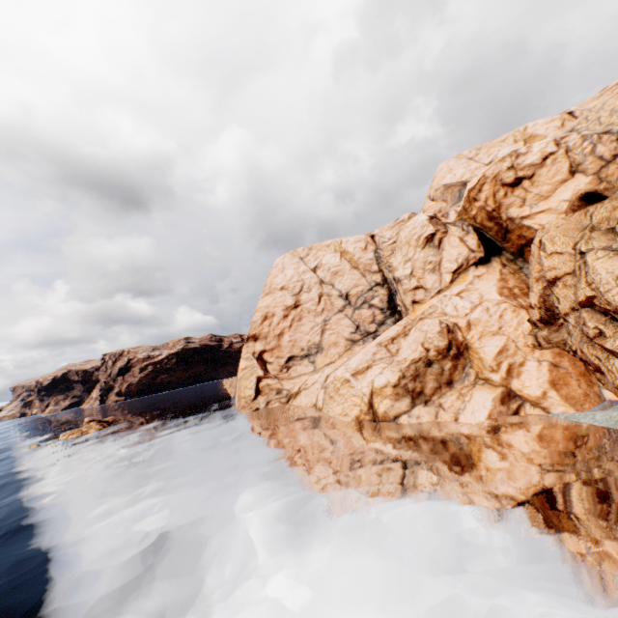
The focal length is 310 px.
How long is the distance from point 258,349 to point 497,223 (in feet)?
133

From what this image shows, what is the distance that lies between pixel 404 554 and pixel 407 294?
3321 cm

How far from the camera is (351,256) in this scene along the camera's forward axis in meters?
57.7

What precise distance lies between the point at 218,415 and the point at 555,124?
237 feet

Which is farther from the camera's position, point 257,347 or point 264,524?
point 257,347

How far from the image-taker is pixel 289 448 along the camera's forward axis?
26125 millimetres

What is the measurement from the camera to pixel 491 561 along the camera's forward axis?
11.1 meters

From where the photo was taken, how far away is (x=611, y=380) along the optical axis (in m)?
20.9

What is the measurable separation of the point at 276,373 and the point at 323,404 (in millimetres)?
18390

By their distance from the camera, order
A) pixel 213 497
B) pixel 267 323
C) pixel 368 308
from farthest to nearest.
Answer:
pixel 267 323, pixel 368 308, pixel 213 497

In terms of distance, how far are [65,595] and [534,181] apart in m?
49.3

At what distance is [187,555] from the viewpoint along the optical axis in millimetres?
14680

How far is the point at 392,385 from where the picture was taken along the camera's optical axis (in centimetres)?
2909

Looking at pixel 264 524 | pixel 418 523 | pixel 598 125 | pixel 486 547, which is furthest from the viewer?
pixel 598 125

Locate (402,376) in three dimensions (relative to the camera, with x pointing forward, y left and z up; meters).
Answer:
(29.08, -8.77, -6.32)

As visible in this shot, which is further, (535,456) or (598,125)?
(598,125)

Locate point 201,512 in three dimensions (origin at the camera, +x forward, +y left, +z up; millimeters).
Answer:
(18406, 6413, -12108)

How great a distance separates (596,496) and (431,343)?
17.2 meters

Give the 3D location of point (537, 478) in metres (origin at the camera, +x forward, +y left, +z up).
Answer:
(15.40, -11.38, -8.45)

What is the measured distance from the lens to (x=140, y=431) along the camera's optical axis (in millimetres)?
44812

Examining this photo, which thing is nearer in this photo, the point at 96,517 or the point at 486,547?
the point at 486,547

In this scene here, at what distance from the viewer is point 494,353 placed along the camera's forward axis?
1075 inches

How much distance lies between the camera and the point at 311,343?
2144 inches
